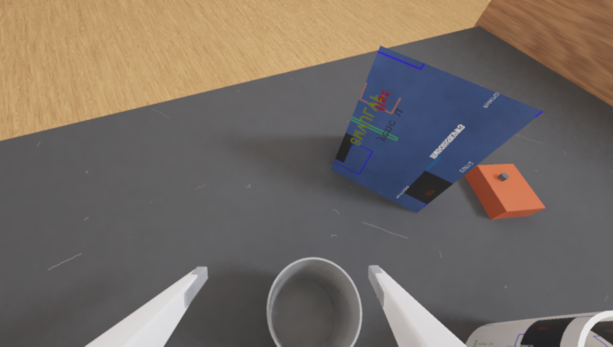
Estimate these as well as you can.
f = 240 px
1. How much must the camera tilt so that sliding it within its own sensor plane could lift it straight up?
55 degrees
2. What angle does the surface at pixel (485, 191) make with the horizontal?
90 degrees
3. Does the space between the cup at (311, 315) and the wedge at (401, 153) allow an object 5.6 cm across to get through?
Yes
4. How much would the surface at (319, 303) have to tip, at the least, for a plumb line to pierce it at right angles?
0 degrees
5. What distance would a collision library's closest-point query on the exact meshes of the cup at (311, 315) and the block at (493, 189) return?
21.6 cm
